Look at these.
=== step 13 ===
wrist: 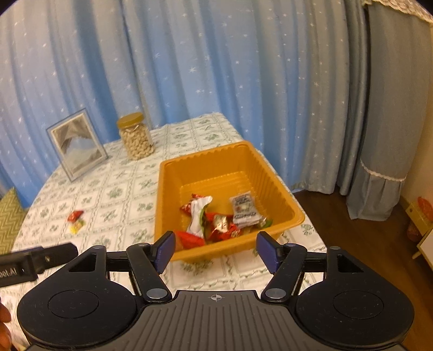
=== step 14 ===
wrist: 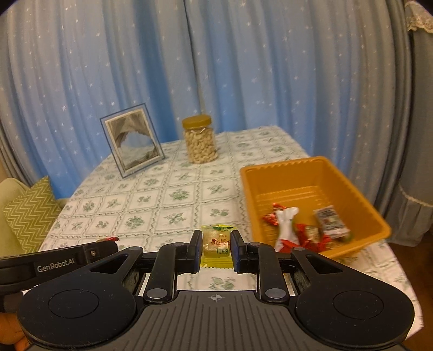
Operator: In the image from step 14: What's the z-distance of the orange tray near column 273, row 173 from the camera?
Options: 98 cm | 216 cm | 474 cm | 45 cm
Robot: 45 cm
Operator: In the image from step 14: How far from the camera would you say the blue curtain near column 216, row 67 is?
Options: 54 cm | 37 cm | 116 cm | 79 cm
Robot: 79 cm
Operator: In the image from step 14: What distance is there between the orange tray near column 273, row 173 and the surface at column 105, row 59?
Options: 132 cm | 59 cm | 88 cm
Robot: 88 cm
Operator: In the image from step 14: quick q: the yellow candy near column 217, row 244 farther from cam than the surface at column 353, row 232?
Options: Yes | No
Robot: No
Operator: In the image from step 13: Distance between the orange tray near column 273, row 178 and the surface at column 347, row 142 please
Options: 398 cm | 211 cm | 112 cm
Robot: 112 cm
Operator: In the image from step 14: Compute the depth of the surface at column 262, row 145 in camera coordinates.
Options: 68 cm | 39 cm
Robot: 68 cm
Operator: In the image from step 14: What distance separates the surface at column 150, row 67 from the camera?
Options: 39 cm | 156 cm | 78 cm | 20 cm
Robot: 78 cm
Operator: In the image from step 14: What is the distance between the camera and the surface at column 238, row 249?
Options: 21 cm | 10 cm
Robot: 10 cm
